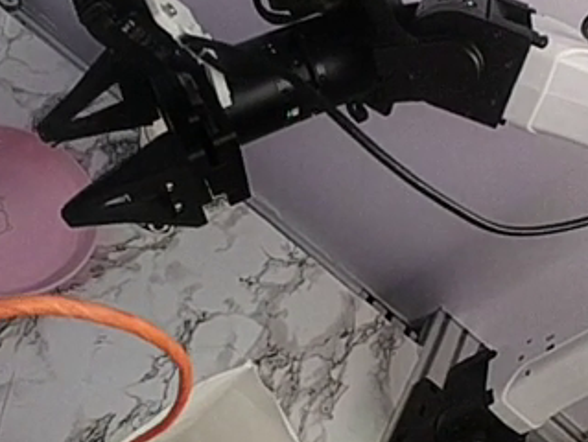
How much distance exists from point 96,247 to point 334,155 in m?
0.295

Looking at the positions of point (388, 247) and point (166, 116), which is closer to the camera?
point (166, 116)

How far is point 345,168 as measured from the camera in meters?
0.716

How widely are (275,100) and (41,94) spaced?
42.0cm

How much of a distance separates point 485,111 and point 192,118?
0.155 meters

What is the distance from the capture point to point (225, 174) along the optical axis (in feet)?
1.091

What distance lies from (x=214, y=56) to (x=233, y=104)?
1.21 inches

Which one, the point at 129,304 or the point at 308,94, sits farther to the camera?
the point at 129,304

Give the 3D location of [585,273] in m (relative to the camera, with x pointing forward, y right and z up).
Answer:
(0.643, 0.326, -0.055)

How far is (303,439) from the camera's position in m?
0.537

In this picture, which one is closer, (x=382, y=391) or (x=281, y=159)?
(x=382, y=391)

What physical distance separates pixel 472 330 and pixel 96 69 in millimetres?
573

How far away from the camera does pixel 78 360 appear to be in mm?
482

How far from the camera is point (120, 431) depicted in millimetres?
460

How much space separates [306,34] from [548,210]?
404mm

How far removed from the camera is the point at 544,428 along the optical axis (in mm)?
703

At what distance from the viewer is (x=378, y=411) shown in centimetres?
60.1

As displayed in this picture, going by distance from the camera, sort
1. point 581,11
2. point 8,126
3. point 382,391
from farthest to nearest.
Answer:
point 382,391 → point 8,126 → point 581,11

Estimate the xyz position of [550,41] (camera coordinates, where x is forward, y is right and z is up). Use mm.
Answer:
(297, 133, 94)

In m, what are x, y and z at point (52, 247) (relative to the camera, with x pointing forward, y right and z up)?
(0.530, -0.217, -0.022)

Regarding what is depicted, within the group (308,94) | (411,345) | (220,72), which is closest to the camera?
(220,72)

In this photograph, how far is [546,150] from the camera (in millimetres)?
602

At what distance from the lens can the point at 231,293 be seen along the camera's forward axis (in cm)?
60.6
